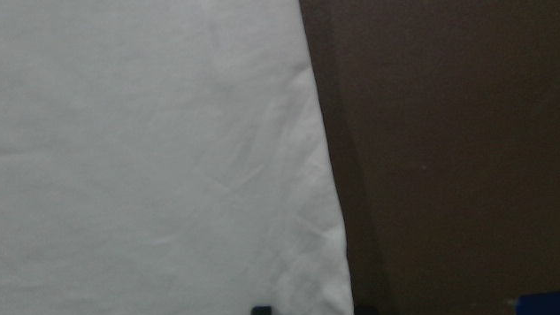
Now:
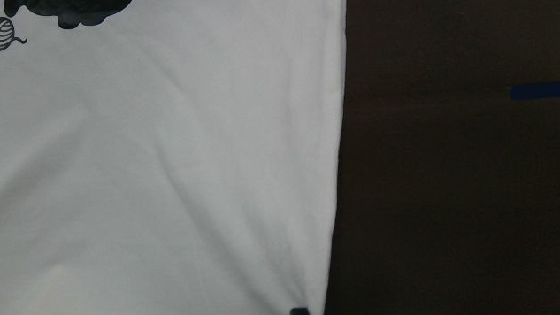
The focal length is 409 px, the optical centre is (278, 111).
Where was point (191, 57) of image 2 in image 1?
out of view
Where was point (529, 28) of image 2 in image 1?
[547, 197]
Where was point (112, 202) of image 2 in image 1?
out of view
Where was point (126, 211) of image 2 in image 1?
out of view
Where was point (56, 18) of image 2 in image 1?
out of view
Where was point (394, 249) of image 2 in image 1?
out of view
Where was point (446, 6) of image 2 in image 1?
[403, 156]
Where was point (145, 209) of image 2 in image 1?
out of view
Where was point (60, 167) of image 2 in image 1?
out of view
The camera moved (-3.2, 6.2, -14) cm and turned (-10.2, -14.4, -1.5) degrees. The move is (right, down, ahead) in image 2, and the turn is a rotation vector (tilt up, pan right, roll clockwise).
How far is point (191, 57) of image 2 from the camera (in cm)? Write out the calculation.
In image 1: out of view, so can't triangulate
Estimated depth ~ 29.8 cm
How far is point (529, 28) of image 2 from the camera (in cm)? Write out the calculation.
In image 1: (547, 197)
Lens distortion: small
Corrected for the turn = (547, 197) rotated by (10.2, 14.4, 1.5) degrees = (715, 144)
Disparity in x = 715 - 529 = 186 px
Pixels from centre = 715 - 278 = 437 px
Depth = (focal length * move right - pixels from centre * move ahead) / disparity = (409 * (-3.2) - 437 * (-14)) / 186 = (-1308.8 - (-6118)) / 186 = 4809.2 / 186 = 25.9 cm
